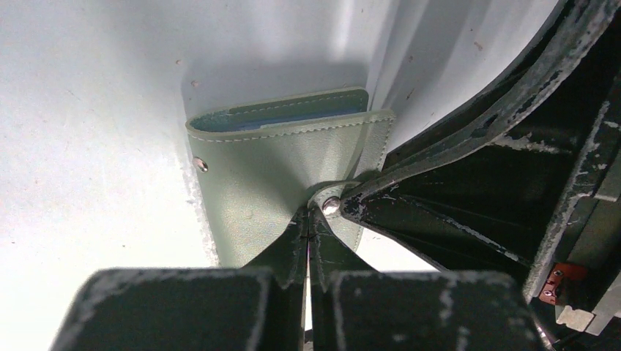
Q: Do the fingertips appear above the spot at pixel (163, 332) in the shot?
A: Yes.
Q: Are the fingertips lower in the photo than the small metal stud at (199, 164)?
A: Yes.
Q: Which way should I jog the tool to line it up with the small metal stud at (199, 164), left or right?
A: Left.
